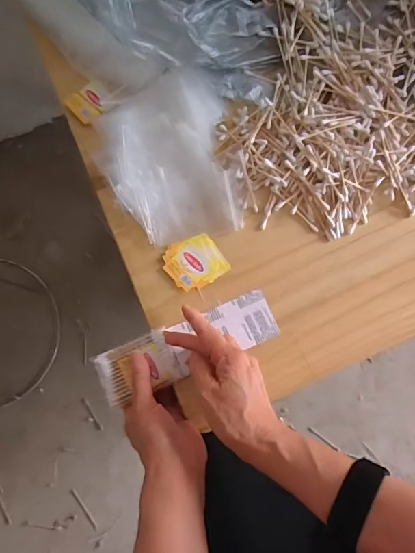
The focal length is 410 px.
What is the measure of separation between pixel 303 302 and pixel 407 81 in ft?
0.931

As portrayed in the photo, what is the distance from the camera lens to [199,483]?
354 mm

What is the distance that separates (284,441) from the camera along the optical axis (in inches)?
12.55

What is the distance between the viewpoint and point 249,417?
0.335 m

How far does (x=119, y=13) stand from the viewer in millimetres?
383

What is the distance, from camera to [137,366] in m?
0.407

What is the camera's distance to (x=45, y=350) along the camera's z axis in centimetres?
91.8

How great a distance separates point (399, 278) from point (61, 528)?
0.818 meters

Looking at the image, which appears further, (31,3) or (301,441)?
(31,3)

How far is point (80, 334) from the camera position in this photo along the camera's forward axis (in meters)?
0.934

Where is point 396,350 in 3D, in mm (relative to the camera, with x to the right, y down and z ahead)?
(415, 161, 909)

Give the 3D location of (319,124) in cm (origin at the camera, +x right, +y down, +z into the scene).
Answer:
(12.4, -16.8, 45.4)

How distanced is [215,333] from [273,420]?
91mm

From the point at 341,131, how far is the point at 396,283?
178mm

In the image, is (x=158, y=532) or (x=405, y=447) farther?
(x=405, y=447)

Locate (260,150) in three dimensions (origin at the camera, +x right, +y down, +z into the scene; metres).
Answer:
(0.060, -0.142, 0.465)

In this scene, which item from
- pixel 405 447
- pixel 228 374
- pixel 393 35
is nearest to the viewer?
pixel 228 374

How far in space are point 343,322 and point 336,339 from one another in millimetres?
20

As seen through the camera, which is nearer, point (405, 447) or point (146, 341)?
point (146, 341)

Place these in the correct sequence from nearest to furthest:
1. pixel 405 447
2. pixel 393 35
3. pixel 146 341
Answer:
pixel 146 341 < pixel 393 35 < pixel 405 447

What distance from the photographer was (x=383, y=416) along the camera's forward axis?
878 millimetres

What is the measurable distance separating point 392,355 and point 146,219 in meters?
0.699

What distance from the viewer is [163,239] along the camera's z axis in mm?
447
